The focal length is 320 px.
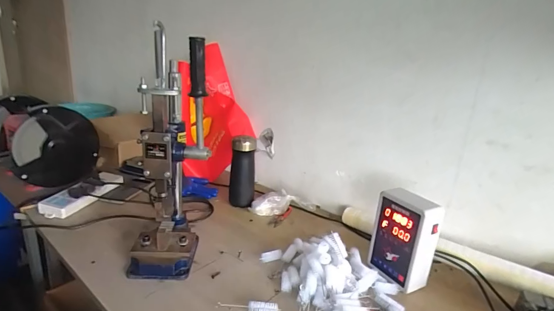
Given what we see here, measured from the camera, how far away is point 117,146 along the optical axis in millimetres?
1138

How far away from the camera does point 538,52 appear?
1.977 feet

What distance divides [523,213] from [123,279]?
2.667 feet

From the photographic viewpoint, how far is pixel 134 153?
1.184 metres

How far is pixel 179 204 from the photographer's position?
0.777m

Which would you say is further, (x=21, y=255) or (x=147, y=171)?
(x=21, y=255)

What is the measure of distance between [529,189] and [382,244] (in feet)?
1.024

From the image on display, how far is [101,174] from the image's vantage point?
99.7 centimetres

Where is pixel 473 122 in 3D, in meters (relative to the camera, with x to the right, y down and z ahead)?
(0.425, -0.071, 0.695)

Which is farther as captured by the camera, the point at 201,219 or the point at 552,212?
the point at 201,219

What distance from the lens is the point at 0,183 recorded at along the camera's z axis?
0.997 meters

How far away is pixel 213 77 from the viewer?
107.5cm

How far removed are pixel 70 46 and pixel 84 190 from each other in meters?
1.526

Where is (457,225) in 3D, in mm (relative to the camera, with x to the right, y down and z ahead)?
(419, 163, 742)

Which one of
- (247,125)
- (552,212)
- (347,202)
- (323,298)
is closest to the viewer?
(323,298)

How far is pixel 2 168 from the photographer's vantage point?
1008 millimetres

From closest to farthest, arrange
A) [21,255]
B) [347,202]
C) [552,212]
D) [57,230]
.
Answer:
1. [552,212]
2. [57,230]
3. [347,202]
4. [21,255]

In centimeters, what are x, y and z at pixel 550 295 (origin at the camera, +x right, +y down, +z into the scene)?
(49.4, 25.3, 57.9)

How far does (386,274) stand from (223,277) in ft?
1.109

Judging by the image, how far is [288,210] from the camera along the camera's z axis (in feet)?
3.079

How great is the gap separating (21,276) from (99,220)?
1119 mm

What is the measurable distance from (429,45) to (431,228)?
0.390 m

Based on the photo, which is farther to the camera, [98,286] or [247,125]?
[247,125]
